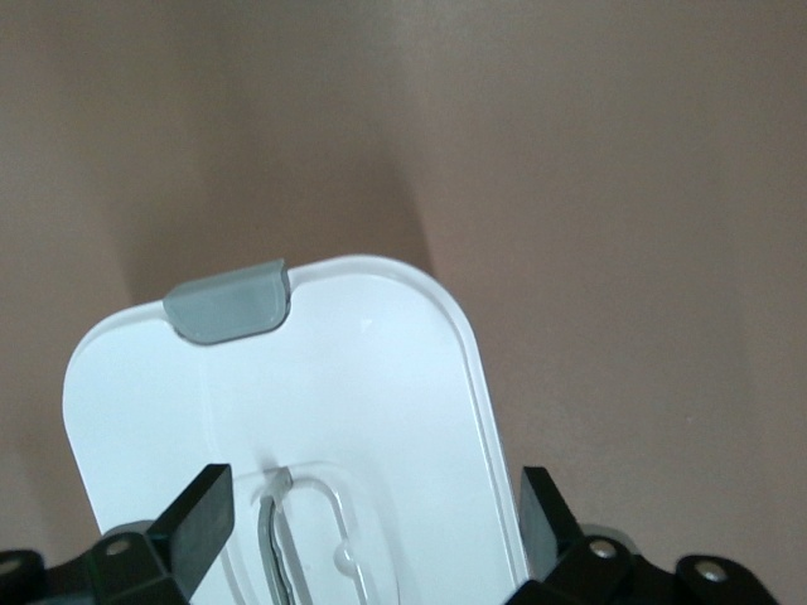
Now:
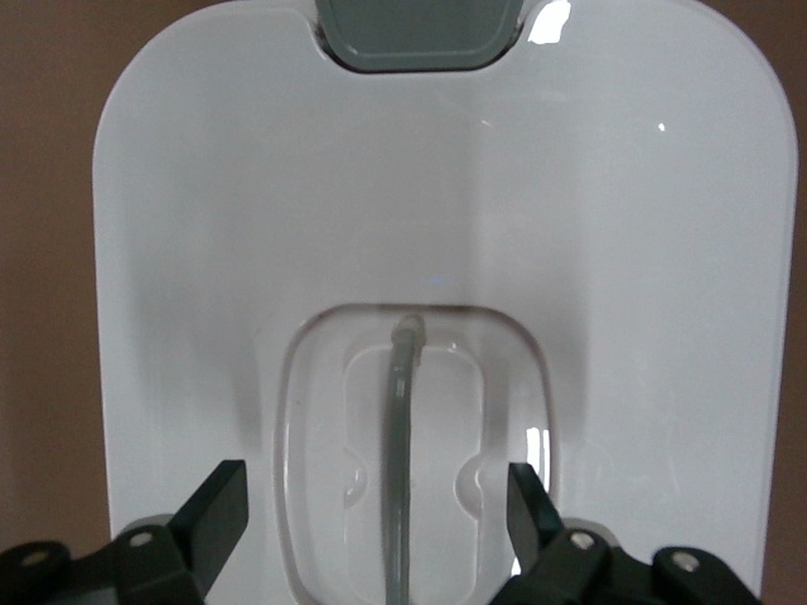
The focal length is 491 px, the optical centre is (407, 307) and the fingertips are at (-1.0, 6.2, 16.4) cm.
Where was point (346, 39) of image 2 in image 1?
[193, 332]
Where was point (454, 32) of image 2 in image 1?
[252, 316]
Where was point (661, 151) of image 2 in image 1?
[392, 353]
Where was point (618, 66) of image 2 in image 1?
[349, 312]
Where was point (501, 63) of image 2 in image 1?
[285, 325]
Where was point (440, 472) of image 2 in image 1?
[323, 556]
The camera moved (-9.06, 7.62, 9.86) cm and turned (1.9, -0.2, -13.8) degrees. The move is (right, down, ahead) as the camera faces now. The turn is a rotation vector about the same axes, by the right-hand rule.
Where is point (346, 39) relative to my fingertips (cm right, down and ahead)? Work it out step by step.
Same point in image 1: (193, 332)
Lens distortion: small
Corrected for the turn = (193, 332) rotated by (-1.9, 0.2, 13.8) degrees = (193, 297)
Disparity in y = 297 − 39 = 258 px
Pixels from centre = 297 − 307 = -10 px
Depth = (focal length × move down − pixels from centre × move ahead) ÷ disparity = (491 × 7.62 − (-10) × 9.86) ÷ 258 = (3741.42 − (-98.6)) ÷ 258 = 3840.02 ÷ 258 = 14.9 cm
Right of the camera = (x − centre x) × depth ÷ focal length = (346 − 407) × 14.9 ÷ 491 = -1.9 cm
Down from the camera = (y − centre y) × depth ÷ focal length = (39 − 307) × 14.9 ÷ 491 = -8.1 cm
Offset = (right, down, depth) − fingertips = (-1.9, -8.1, 14.9) − (-1.0, 6.2, 16.4) = (-0.9, -14.3, -1.5) cm
Is that point where the fingertips would close? no
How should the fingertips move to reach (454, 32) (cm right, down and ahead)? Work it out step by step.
Same point in image 1: (252, 316)
Lens distortion: small
Corrected for the turn = (252, 316) rotated by (-1.9, 0.2, 13.8) degrees = (254, 295)
Disparity in y = 295 − 32 = 263 px
Pixels from centre = 295 − 307 = -12 px
Depth = (focal length × move down − pixels from centre × move ahead) ÷ disparity = (491 × 7.62 − (-12) × 9.86) ÷ 263 = (3741.42 − (-118.32)) ÷ 263 = 3859.74 ÷ 263 = 14.7 cm
Right of the camera ≈ 1.4 cm
Down from the camera ≈ -8.4 cm
Offset = (right, down, depth) − fingertips = (1.4, -8.4, 14.7) − (-1.0, 6.2, 16.4) = (2.4, -14.6, -1.7) cm
Is that point where the fingertips would close? no
